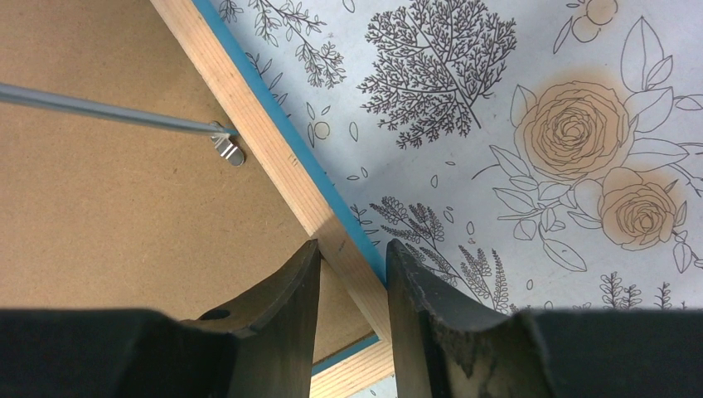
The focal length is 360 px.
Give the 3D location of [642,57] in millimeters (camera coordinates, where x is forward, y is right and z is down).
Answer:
(130, 105, -53)

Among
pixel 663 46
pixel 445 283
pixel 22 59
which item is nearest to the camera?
pixel 445 283

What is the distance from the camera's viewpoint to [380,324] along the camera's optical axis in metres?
0.147

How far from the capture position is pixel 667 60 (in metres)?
0.128

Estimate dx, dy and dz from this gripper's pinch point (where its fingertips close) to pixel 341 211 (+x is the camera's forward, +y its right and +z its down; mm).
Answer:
(0, -5, -15)

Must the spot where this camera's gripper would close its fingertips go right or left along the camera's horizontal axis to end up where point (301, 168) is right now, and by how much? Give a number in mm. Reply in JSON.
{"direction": "left", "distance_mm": 20}

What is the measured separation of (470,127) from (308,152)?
0.223 ft

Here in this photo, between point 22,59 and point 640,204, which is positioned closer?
point 640,204

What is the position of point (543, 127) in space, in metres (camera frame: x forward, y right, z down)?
(0.139, 0.074, -0.030)

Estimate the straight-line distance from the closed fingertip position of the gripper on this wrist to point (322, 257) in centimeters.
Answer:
1.6

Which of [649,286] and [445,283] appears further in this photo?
[649,286]

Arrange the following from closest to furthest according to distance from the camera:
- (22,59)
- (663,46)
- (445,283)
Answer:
1. (445,283)
2. (663,46)
3. (22,59)

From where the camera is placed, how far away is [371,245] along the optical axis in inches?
6.21

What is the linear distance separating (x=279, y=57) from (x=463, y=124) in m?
0.083

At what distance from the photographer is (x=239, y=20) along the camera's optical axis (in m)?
0.154

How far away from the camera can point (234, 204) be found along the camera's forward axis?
15.9 centimetres

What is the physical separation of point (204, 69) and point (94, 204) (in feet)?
0.289

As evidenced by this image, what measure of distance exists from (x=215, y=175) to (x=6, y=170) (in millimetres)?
110

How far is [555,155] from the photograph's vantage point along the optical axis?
14.0 cm

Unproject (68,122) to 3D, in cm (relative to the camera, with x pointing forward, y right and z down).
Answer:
(16.4, -13.3, -3.7)

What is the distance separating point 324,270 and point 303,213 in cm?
2.9

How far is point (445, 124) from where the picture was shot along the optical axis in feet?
0.479

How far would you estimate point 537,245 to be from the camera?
14.7 centimetres

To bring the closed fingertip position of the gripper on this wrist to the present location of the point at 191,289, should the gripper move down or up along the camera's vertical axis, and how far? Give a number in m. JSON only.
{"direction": "down", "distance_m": 0.023}

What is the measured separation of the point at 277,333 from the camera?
0.209 ft

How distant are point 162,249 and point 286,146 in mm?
82
